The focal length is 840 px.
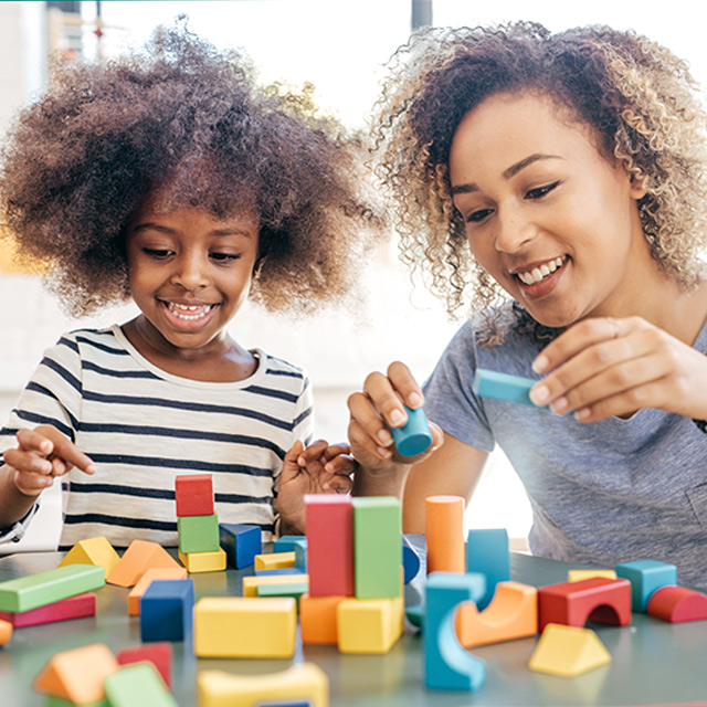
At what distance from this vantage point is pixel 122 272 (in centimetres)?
135

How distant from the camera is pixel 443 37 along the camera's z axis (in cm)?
120

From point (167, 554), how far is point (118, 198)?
1.83 ft

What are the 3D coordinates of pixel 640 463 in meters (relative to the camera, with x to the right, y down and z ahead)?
(0.37, 0.14, 1.09)

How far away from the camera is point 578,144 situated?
103 centimetres

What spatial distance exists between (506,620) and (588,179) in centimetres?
59

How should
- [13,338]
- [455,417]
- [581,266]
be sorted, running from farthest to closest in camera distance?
[13,338]
[455,417]
[581,266]

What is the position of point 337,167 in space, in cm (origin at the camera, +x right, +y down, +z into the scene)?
(-3, -29, 132)

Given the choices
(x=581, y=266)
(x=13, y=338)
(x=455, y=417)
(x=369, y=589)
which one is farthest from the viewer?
(x=13, y=338)

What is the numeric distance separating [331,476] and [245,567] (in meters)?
0.20

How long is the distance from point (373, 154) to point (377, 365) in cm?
176

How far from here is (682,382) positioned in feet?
2.57

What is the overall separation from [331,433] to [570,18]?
4.91 feet

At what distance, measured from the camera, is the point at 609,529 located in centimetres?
111

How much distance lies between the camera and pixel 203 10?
2.79 metres

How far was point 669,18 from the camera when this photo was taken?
2.64 m

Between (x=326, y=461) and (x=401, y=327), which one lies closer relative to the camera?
(x=326, y=461)

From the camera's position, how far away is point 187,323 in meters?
1.16

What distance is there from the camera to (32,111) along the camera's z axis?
1263mm

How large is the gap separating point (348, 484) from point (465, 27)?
2.20 feet

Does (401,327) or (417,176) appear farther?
(401,327)

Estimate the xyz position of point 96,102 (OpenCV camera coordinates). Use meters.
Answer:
(-0.36, -0.36, 1.18)

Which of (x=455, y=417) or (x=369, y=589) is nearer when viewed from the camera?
(x=369, y=589)
